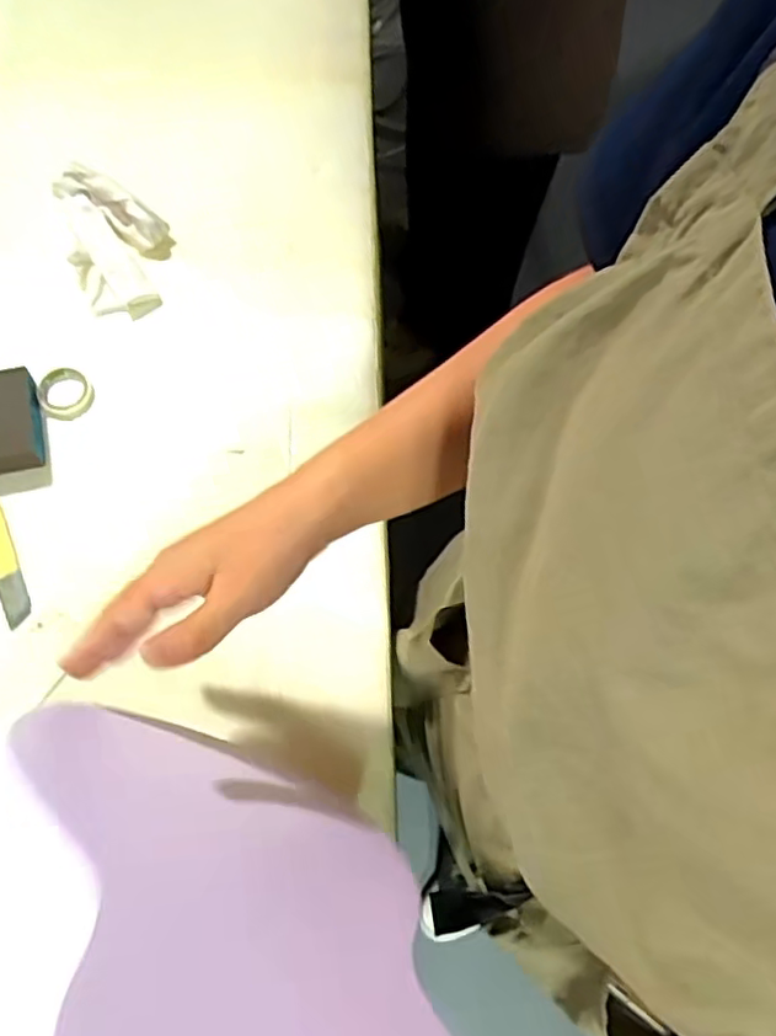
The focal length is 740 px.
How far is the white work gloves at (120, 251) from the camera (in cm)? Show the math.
Edges: (75, 164), (137, 320)
Real span ≈ 13.3 cm
Span in pixels = √((137 − 75)² + (320 − 164)²) = 168 px
Depth = focal length × real span / span in pixels = 740 × 13.3 / 168 = 58.6 cm
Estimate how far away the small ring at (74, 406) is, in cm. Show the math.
Edges: (37, 394), (95, 394)
Real span ≈ 4.3 cm
Span in pixels = 95 − 37 = 58 px
Depth = focal length × real span / span in pixels = 740 × 4.3 / 58 = 54.9 cm
